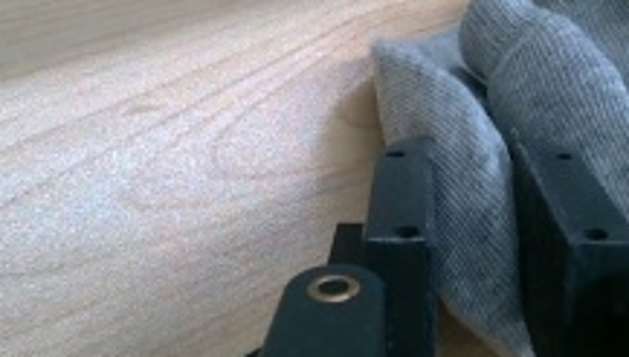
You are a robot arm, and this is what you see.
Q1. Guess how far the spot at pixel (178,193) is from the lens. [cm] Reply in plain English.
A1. The spot at pixel (178,193) lies at roughly 10.9 centimetres from the camera.

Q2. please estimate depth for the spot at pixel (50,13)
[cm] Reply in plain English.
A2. The spot at pixel (50,13) sits 11.8 centimetres from the camera.

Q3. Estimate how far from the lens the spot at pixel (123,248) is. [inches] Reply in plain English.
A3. The range from the camera to the spot at pixel (123,248) is 4.0 inches.

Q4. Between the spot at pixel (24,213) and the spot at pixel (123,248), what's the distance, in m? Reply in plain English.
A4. The spot at pixel (123,248) lies at a distance from the spot at pixel (24,213) of about 0.015 metres.

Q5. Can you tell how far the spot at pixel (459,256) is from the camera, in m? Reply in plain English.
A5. The spot at pixel (459,256) sits 0.089 metres from the camera.

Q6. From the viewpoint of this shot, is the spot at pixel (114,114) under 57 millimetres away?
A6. no

